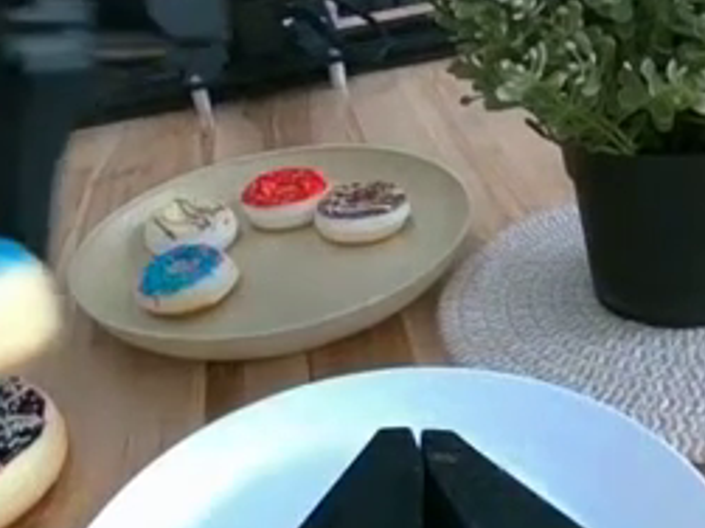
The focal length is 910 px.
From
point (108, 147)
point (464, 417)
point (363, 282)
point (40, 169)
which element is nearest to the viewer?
point (40, 169)

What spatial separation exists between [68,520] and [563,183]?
1.022 ft

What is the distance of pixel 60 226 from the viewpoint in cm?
57.1

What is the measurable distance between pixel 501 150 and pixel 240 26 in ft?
0.877

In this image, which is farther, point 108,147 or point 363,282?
point 108,147

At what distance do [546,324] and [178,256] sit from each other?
184 mm

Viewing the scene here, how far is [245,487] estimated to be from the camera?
0.303 meters

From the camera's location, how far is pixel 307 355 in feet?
1.279

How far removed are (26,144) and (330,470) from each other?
14.5cm

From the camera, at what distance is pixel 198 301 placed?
0.426 m

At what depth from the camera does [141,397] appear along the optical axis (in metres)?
0.385

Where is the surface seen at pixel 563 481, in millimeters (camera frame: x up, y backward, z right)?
(-69, -286, 66)

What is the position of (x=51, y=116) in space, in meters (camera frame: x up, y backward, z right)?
(0.041, -0.258, -0.085)

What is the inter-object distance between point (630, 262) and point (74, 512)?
226mm

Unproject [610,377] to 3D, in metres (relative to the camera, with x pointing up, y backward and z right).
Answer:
(-0.042, -0.338, 0.095)

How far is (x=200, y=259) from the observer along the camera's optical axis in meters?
0.446

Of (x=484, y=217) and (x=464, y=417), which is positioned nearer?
(x=464, y=417)

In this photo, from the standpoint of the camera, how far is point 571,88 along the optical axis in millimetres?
271

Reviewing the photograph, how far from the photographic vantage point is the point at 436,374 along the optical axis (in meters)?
0.321

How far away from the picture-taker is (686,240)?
32.9 centimetres

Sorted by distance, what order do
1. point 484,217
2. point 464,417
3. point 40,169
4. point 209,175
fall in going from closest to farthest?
point 40,169 → point 464,417 → point 484,217 → point 209,175

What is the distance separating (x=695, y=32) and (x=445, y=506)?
0.689ft

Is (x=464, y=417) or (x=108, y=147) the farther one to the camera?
(x=108, y=147)
